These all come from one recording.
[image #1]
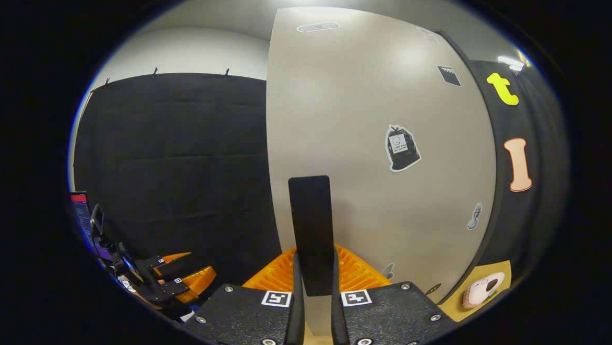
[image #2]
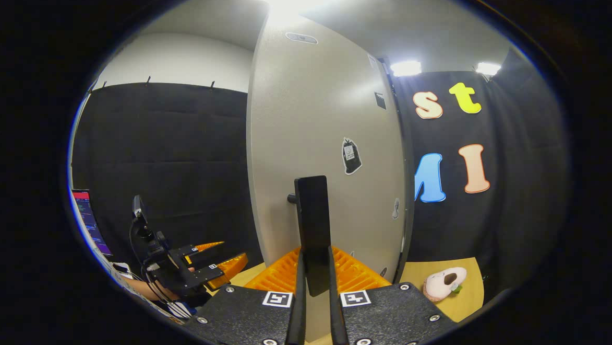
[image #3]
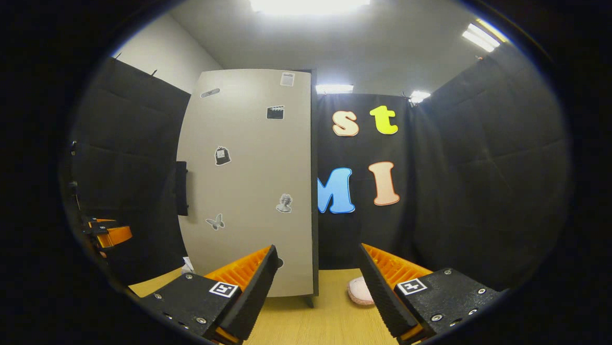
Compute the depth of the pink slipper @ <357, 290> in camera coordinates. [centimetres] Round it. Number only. 41
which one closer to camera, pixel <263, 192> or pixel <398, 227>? pixel <263, 192>
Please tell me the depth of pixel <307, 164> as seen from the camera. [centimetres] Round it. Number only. 40
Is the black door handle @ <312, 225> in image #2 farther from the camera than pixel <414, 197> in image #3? no
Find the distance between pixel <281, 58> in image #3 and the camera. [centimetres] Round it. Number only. 182
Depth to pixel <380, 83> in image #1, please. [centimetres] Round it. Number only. 15
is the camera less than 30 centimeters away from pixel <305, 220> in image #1 yes
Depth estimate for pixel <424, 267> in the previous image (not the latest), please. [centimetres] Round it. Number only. 52
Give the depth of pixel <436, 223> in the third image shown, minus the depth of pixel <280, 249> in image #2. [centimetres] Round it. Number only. 51
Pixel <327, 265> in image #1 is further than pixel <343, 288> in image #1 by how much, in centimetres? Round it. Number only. 5
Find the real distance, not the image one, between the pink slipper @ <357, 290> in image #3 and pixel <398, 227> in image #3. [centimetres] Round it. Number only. 57
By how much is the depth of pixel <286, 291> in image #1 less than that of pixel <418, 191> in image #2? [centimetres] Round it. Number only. 68
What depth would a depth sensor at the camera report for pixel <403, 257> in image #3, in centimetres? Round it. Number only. 77
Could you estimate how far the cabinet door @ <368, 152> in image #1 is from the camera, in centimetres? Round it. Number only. 16
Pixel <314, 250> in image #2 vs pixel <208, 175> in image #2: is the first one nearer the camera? yes
